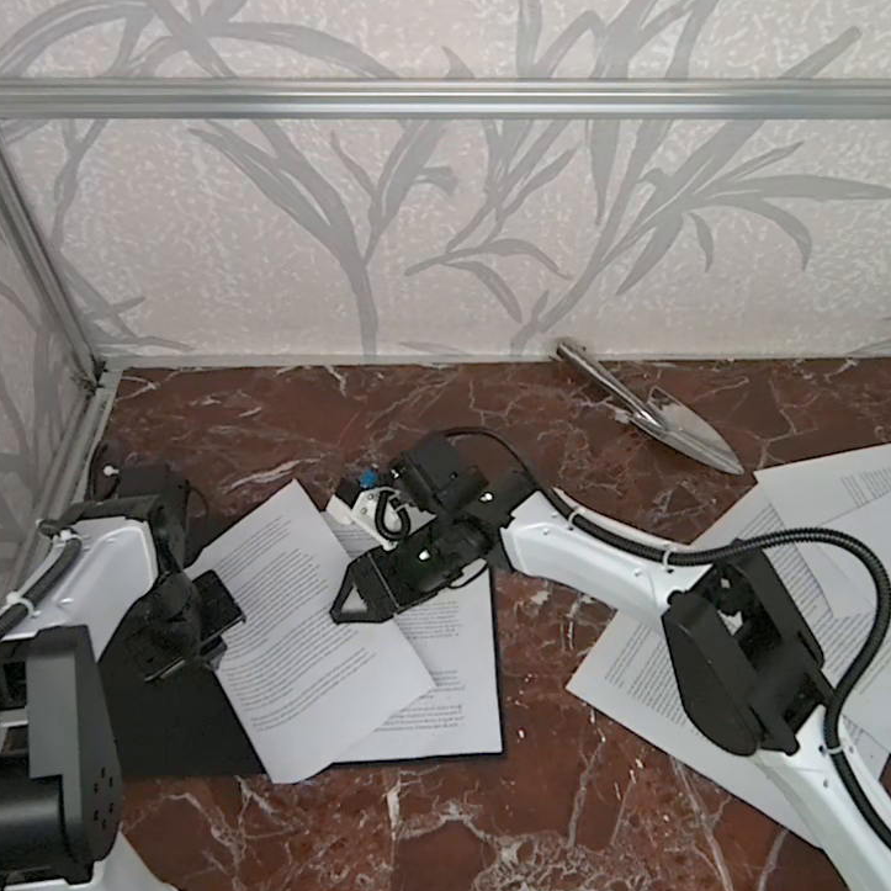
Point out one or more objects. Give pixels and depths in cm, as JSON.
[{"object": "silver metal trowel", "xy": [658, 414], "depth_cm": 117.2}, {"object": "aluminium frame post", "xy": [84, 360], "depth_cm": 123.3}]
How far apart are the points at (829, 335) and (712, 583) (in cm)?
74.1
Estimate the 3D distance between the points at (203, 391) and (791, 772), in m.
0.877
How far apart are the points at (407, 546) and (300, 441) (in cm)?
33.4
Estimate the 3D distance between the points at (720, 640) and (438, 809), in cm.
39.0
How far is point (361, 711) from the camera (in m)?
0.914
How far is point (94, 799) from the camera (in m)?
0.475
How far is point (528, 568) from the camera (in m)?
0.755
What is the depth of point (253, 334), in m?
1.246
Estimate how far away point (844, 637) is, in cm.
98.5
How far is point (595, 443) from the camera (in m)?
1.157
